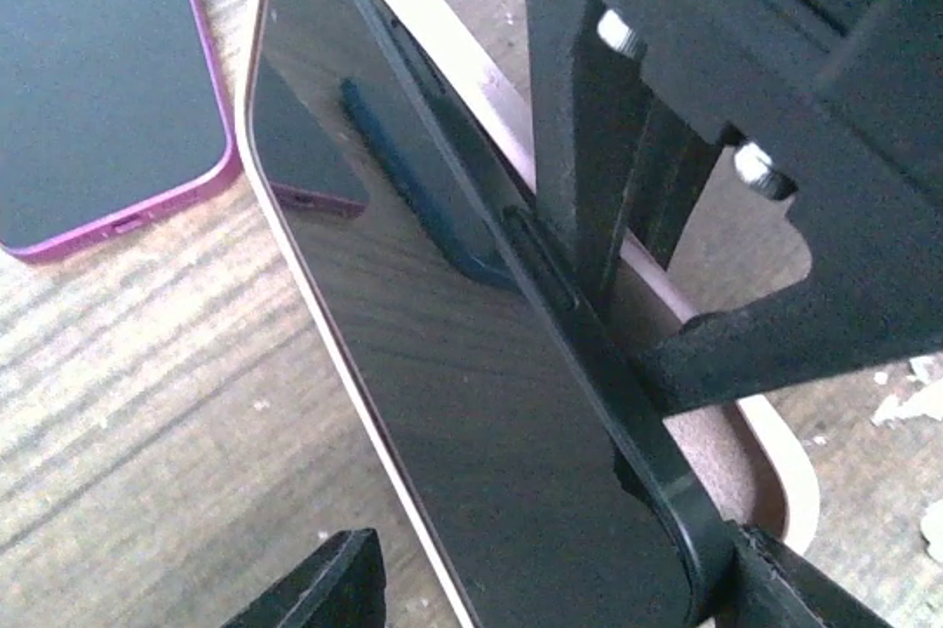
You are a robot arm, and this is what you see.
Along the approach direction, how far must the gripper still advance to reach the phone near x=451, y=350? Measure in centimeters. 3.2cm
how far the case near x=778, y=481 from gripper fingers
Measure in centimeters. 3.4cm
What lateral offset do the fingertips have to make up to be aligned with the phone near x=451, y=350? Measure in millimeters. 16mm to the left
